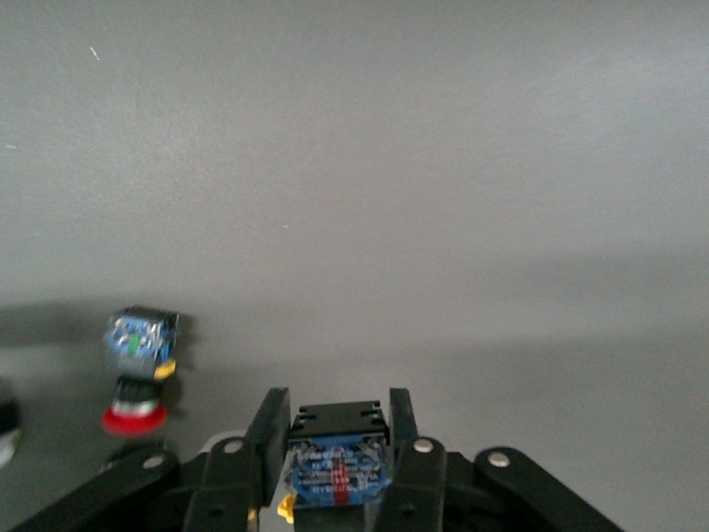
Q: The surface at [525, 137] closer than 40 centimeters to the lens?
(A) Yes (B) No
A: A
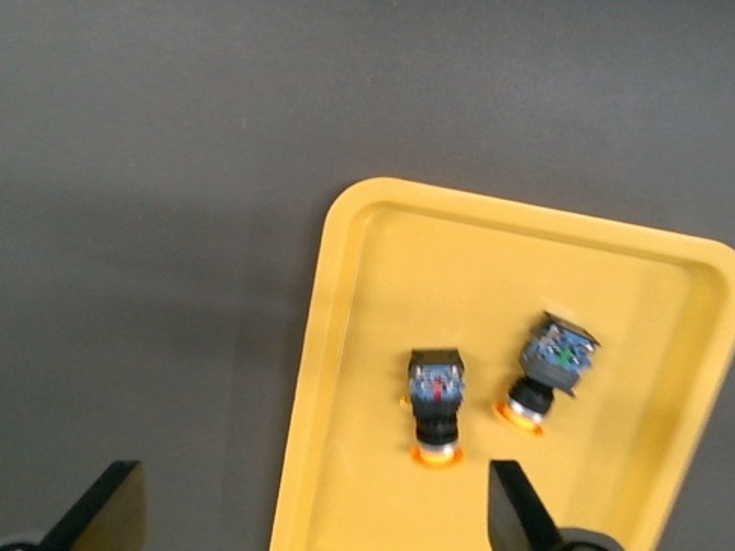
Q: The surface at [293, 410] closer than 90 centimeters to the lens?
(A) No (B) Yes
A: B
